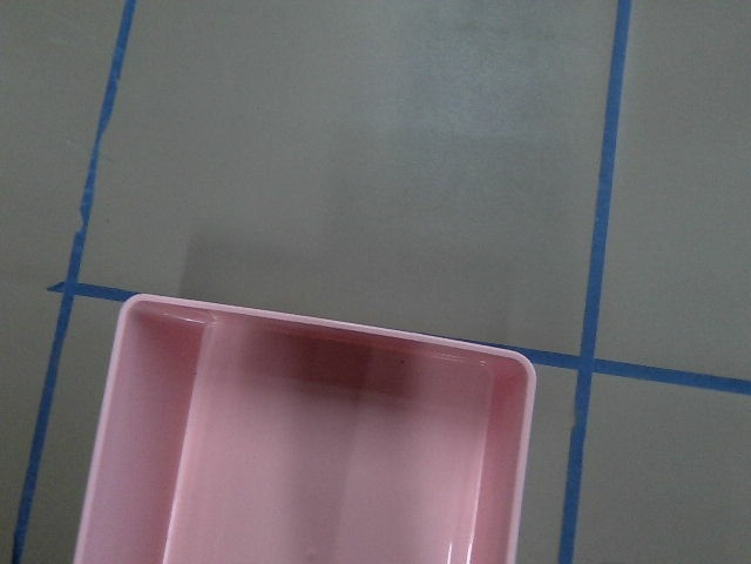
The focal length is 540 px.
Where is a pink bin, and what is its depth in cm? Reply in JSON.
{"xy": [264, 437], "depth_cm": 40.8}
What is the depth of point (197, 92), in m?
0.450
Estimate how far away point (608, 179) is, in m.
0.412
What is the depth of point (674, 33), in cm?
42.1
